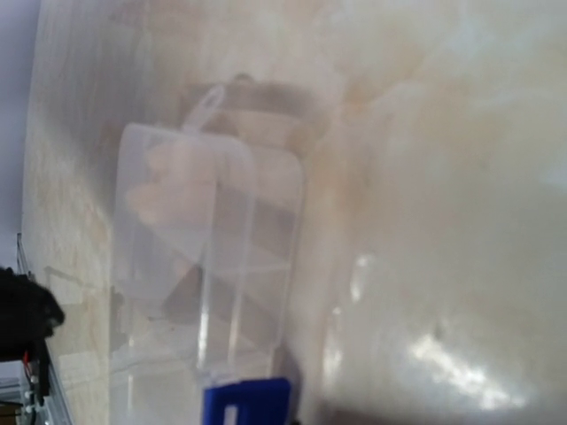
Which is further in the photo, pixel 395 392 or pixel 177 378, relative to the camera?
pixel 177 378

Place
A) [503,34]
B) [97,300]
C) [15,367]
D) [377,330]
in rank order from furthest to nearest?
1. [15,367]
2. [97,300]
3. [377,330]
4. [503,34]

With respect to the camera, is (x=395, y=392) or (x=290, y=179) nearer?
(x=395, y=392)

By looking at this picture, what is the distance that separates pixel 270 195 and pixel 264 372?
44 millimetres

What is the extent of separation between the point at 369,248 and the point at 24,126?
2.211ft

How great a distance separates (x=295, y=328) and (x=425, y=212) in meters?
0.043

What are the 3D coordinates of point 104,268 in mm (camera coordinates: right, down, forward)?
(-92, 29, 227)

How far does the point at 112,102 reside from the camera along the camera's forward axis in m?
0.217

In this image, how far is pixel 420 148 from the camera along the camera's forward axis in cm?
7.4

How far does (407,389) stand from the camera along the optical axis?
2.97 inches

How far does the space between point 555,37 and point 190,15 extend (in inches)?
4.80

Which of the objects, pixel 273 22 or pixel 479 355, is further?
pixel 273 22

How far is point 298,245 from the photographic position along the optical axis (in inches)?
3.93

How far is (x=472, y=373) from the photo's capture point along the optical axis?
0.214ft

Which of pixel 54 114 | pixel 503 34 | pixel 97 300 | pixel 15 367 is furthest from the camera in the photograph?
pixel 15 367

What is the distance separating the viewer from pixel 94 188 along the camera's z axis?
9.60 inches

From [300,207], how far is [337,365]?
3.4 centimetres

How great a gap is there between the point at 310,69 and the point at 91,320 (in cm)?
22.3

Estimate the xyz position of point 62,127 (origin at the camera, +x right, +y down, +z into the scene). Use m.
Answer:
(-0.172, -0.069, 0.336)

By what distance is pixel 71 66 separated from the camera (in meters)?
0.315

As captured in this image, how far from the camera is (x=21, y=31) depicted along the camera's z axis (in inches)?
22.08

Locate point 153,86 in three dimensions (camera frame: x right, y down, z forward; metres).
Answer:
(-0.049, -0.050, 0.171)

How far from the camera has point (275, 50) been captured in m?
0.106
